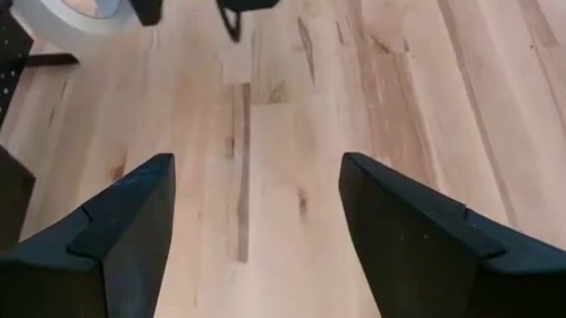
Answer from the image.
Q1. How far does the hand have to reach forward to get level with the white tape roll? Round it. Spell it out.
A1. Twenty-nine centimetres.

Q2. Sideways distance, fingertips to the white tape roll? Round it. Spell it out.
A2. Fifteen centimetres left.

